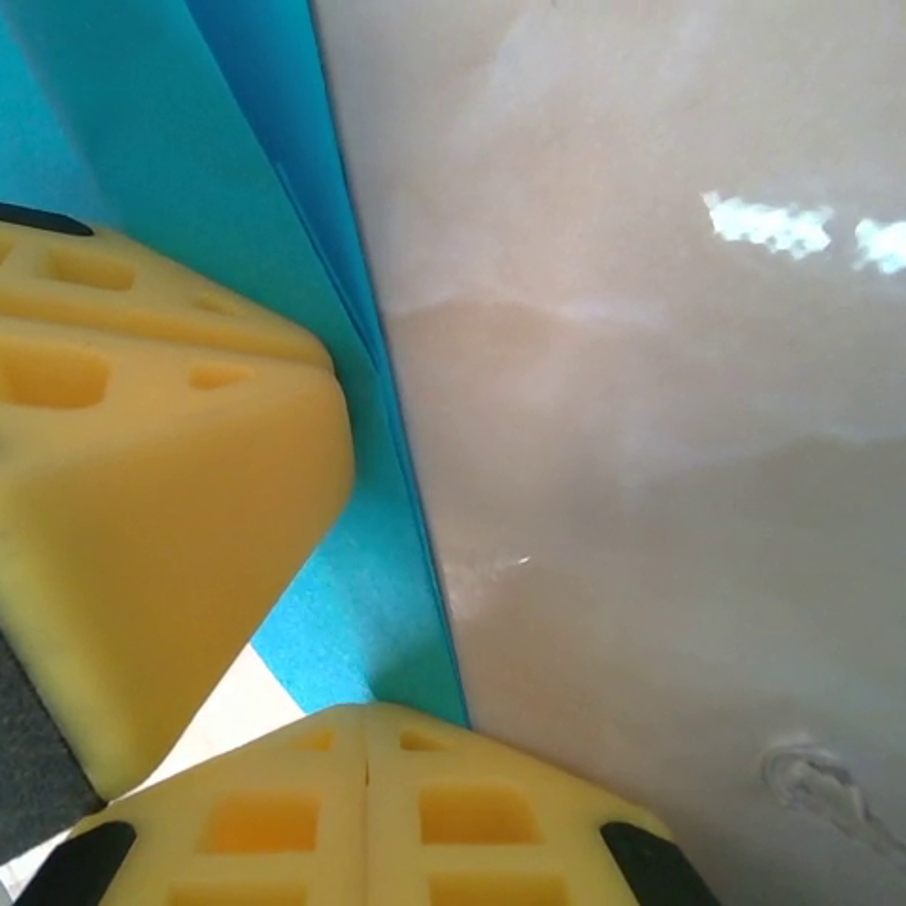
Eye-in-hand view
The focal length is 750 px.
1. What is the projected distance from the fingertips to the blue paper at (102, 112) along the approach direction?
About 3.9 cm.
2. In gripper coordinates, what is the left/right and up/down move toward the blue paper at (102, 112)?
Move the gripper 3.6 cm left and 7.2 cm up.
